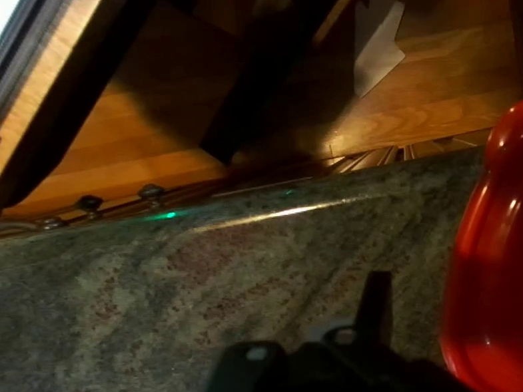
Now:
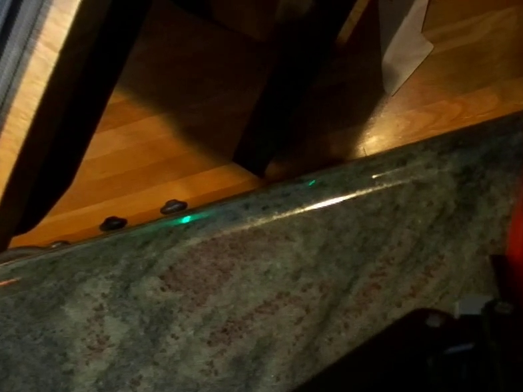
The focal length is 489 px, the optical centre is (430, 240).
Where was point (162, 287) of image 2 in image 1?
[169, 266]
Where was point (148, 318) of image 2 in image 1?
[154, 292]
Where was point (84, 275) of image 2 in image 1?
[100, 252]
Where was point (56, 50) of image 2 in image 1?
[69, 45]
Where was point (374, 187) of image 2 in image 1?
[357, 197]
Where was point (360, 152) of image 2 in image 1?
[326, 149]
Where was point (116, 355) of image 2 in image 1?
[121, 321]
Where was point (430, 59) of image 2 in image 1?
[400, 67]
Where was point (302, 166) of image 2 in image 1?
[268, 157]
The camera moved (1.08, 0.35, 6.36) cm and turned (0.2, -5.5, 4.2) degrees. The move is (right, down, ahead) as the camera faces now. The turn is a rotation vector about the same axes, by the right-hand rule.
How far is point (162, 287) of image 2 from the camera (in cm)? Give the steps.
In image 1: (169, 266)
Lens distortion: small
Corrected for the turn = (169, 266) rotated by (-0.2, 5.5, -4.2) degrees = (229, 283)
Parallax in x = 229 - 162 = 67 px
Pixels from centre = 229 - 430 = -201 px
Depth = (focal length · move right - pixels from centre · move ahead) / parallax = (489 · 1.08 - (-201) · 6.36) / 67 = (528.12 - (-1278.36)) / 67 = 1806.48 / 67 = 27.0 cm
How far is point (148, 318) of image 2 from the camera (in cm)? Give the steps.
In image 1: (154, 292)
Lens distortion: small
Corrected for the turn = (154, 292) rotated by (-0.2, 5.5, -4.2) degrees = (217, 309)
Parallax in x = 217 - 148 = 69 px
Pixels from centre = 217 - 430 = -213 px
Depth = (focal length · move right - pixels from centre · move ahead) / parallax = (489 · 1.08 - (-213) · 6.36) / 69 = (528.12 - (-1354.68)) / 69 = 1882.8 / 69 = 27.3 cm
